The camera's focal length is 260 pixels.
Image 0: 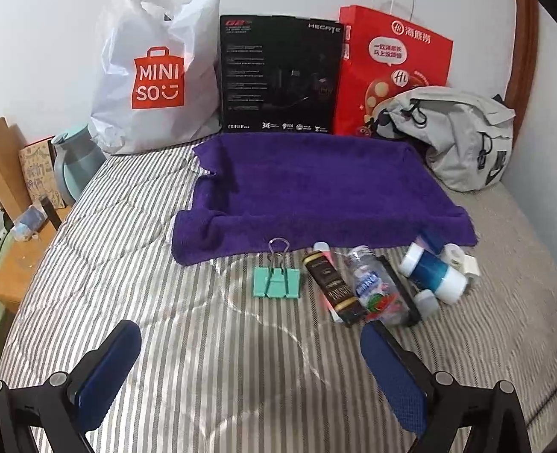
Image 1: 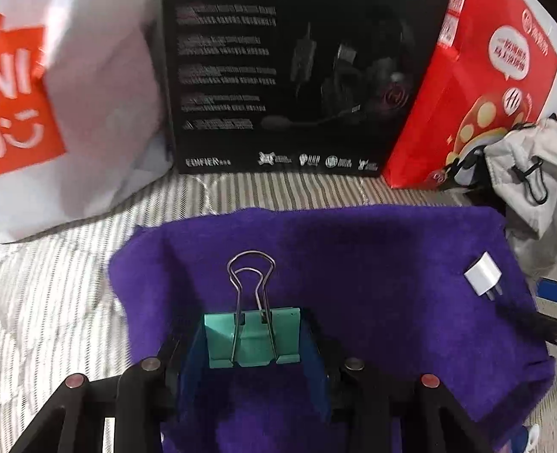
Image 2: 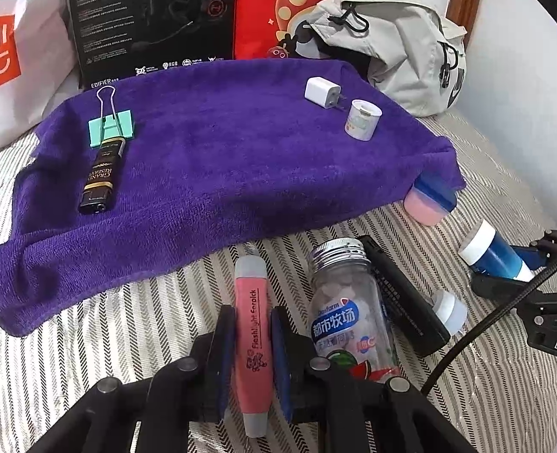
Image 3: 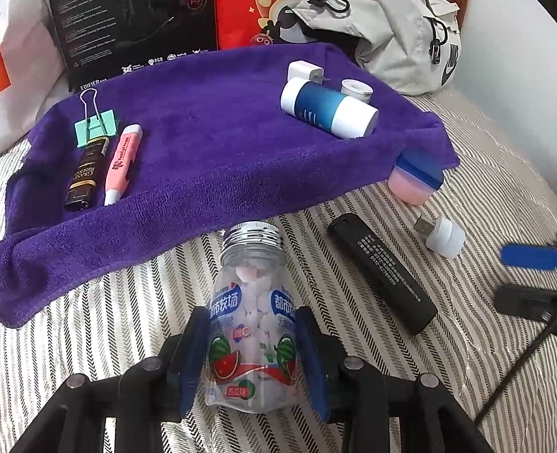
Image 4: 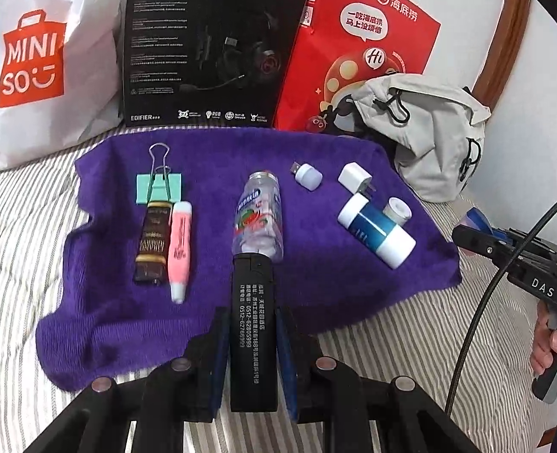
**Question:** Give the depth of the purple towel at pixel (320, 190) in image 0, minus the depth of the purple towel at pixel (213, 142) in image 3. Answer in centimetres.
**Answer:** 16.2cm.

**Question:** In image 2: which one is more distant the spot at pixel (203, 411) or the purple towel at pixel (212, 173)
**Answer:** The purple towel at pixel (212, 173).

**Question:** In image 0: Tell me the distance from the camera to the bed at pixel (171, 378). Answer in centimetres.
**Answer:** 16.9cm.

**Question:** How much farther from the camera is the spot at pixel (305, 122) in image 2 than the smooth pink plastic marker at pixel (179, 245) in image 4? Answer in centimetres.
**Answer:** 5.6cm.

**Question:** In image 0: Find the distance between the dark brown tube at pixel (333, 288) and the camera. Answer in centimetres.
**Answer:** 22.1cm.

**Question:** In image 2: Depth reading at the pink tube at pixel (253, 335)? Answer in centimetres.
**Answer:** 10.8cm.

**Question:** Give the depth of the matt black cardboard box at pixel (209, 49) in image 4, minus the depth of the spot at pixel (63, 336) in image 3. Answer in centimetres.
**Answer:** 15.6cm.

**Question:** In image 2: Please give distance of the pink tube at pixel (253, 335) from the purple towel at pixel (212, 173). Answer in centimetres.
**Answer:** 11.5cm.

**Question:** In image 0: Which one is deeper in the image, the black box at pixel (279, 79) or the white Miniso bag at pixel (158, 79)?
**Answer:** The black box.

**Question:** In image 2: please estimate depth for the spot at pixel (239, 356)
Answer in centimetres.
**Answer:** 10.2cm.

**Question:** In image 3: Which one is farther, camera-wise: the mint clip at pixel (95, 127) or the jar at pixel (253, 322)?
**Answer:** The mint clip.

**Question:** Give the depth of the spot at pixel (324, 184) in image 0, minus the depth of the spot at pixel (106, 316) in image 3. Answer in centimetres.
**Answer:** 25.2cm.

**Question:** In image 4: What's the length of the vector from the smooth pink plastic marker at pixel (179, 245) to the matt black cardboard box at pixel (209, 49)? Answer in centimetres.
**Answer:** 24.3cm.

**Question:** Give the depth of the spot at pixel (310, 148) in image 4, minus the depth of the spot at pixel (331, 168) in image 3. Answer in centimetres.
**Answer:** 16.3cm.

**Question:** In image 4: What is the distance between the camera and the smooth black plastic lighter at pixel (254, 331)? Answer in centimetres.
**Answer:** 10.7cm.

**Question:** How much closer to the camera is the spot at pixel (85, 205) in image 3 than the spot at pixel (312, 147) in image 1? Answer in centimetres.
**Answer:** 8.6cm.

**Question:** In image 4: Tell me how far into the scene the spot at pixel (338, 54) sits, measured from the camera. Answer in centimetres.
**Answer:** 28.5cm.

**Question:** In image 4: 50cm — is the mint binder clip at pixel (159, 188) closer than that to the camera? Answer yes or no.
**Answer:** Yes.

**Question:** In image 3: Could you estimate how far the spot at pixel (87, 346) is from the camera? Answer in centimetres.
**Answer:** 10.1cm.

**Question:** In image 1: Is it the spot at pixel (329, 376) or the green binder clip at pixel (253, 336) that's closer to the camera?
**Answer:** The spot at pixel (329, 376).

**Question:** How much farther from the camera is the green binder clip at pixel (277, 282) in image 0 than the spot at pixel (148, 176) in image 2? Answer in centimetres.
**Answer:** 6.8cm.

